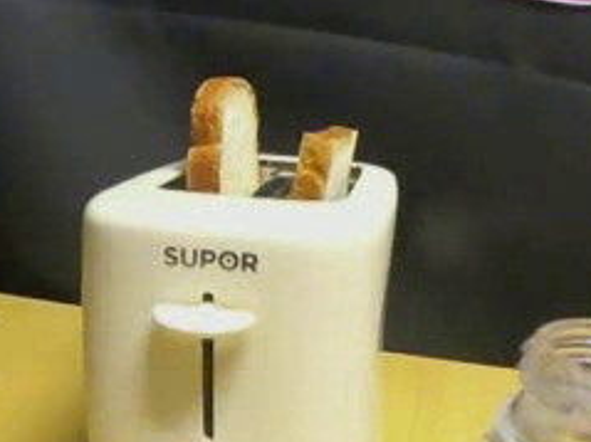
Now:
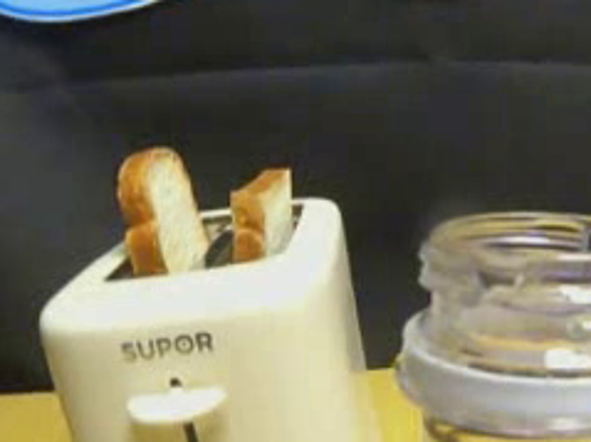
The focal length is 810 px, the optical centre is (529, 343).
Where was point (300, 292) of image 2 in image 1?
[349, 239]
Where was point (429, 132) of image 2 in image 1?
[493, 132]
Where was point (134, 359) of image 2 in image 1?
[173, 264]
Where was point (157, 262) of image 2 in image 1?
[212, 183]
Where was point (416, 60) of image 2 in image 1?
[498, 61]
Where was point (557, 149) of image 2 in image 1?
out of view
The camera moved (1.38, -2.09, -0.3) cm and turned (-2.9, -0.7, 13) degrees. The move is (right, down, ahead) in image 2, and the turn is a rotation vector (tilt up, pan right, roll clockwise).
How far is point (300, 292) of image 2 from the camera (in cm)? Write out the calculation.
In image 1: (349, 239)
Lens distortion: too large to triangulate
Depth by eye ≈ 27.4 cm
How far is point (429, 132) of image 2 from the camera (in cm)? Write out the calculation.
In image 1: (493, 132)
Lens distortion: too large to triangulate
Depth by eye ≈ 62.3 cm
